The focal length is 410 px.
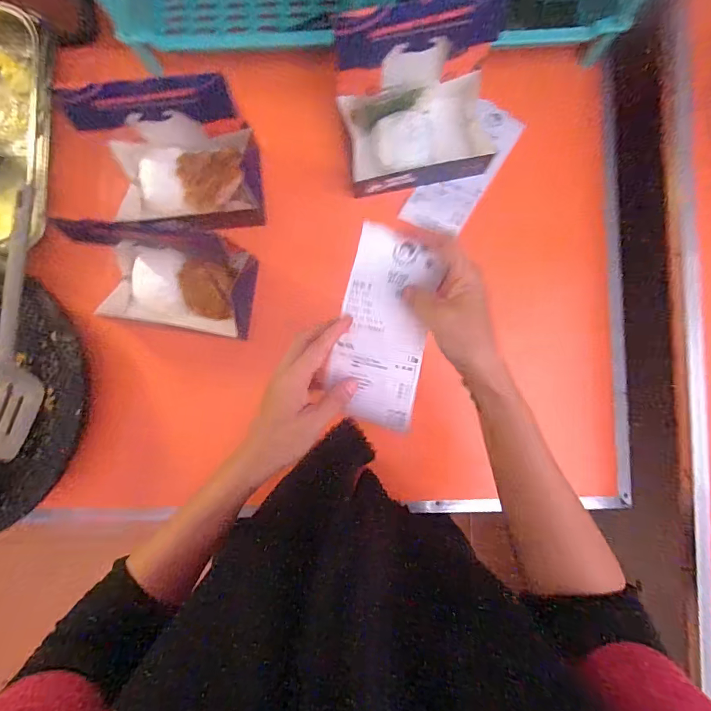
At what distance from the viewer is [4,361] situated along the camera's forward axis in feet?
1.58

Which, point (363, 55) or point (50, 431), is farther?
point (50, 431)

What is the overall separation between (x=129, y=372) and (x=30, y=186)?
244 millimetres

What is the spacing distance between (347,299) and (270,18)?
431 mm

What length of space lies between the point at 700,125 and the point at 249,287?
571 mm

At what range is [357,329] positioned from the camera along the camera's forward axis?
14.39 inches

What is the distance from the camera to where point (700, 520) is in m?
0.46

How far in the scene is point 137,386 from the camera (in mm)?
539

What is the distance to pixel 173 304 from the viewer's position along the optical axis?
525 mm

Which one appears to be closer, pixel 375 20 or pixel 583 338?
pixel 375 20

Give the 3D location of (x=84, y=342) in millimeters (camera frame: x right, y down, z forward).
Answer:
(-332, -16, 493)

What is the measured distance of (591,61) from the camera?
54.1cm

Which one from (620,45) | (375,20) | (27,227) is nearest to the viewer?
(375,20)

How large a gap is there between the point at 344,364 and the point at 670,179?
1.432 ft

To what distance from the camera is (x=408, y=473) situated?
25.08 inches

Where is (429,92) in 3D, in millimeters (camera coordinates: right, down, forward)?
(91, -325, 503)

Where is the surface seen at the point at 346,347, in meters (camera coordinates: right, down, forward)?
(-0.008, -0.007, 0.366)

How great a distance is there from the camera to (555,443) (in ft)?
2.01

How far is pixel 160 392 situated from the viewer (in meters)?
0.56

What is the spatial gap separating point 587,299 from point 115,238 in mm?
588

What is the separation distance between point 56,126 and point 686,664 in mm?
969

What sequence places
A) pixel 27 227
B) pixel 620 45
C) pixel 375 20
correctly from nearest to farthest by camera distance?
pixel 375 20, pixel 27 227, pixel 620 45
